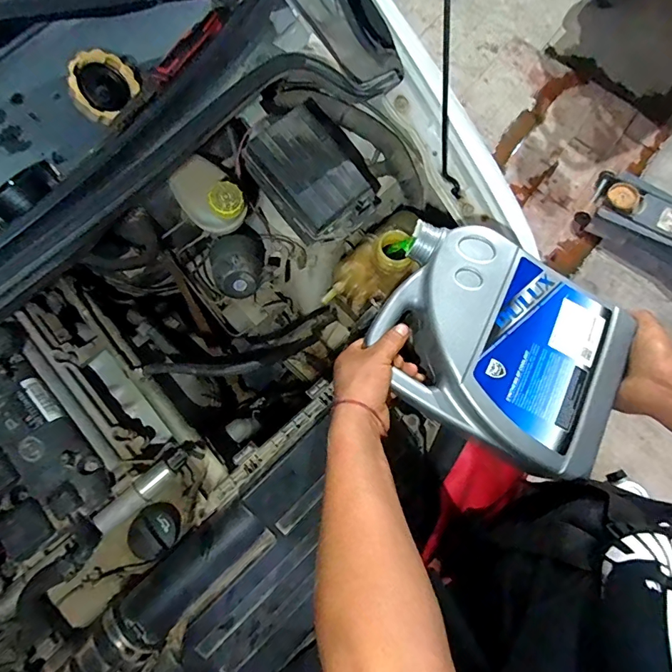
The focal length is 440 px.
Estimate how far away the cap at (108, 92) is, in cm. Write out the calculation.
Edges: (72, 58), (125, 107)
Physical span ≈ 7.3 cm
Span in pixels = √((125 - 72)² + (107 - 58)²) = 72 px
Distance from the camera = focal length · physical span / span in pixels = 440 · 7.3 / 72 = 44.6 cm
